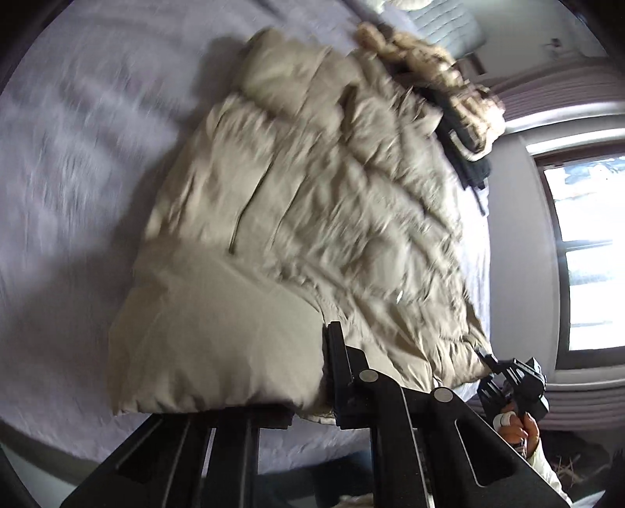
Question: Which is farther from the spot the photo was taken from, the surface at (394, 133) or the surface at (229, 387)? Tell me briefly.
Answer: Probably the surface at (394, 133).

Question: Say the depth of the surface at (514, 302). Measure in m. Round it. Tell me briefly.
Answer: Around 0.82 m.

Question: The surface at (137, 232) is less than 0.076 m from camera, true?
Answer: no

